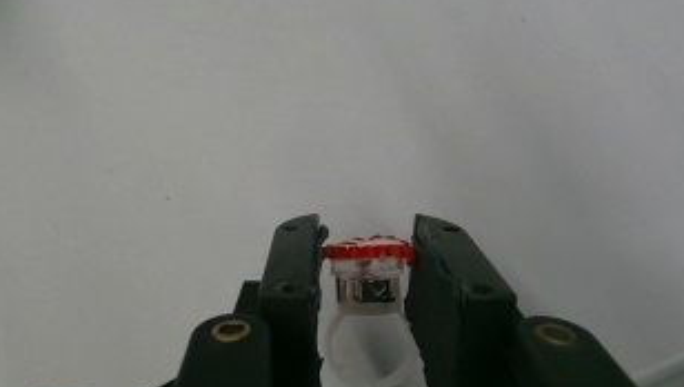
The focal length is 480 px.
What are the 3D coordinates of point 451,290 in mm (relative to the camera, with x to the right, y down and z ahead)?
(17, 15, 75)

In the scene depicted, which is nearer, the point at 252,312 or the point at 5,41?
the point at 252,312

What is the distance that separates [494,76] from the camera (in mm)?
153

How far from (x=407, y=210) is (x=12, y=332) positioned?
4.94 inches

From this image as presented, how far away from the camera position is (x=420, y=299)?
89mm

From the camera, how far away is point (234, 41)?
0.166 m

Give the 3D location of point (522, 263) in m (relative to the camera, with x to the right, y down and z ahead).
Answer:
(0.050, 0.019, 0.134)

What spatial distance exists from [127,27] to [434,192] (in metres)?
0.123

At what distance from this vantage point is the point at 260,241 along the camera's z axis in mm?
142

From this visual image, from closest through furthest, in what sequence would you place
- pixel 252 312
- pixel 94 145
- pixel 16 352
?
1. pixel 252 312
2. pixel 16 352
3. pixel 94 145

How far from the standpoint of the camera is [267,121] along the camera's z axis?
0.155 m

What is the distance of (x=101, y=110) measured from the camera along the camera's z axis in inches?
6.38

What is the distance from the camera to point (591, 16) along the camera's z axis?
15.7 centimetres

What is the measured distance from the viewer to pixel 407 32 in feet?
0.528

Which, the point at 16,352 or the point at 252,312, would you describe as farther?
the point at 16,352

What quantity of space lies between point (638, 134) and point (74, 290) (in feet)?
0.569

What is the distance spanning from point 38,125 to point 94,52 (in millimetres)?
32
